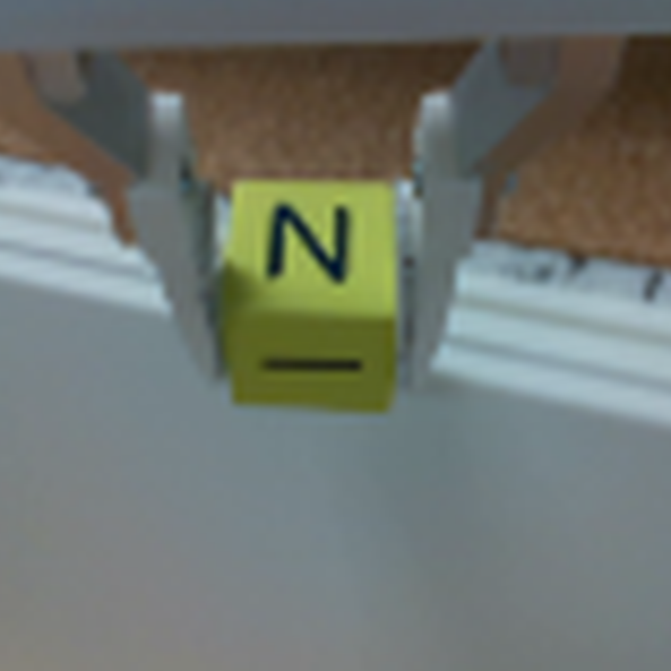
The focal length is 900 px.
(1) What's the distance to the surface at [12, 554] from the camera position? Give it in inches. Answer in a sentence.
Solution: Along the camera's viewing axis, the surface at [12, 554] is 13.0 inches out.
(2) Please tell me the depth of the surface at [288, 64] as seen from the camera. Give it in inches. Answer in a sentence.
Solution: The range from the camera to the surface at [288, 64] is 14.6 inches.
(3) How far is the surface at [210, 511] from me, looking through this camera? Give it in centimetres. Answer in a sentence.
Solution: The camera is separated from the surface at [210, 511] by 28.2 centimetres.
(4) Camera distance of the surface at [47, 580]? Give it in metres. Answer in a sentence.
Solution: In this image, the depth of the surface at [47, 580] is roughly 0.333 metres.
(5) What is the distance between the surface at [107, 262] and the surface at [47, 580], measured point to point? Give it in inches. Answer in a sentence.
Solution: The surface at [47, 580] lies at a distance from the surface at [107, 262] of about 5.3 inches.
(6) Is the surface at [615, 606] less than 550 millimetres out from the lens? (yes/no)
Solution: yes
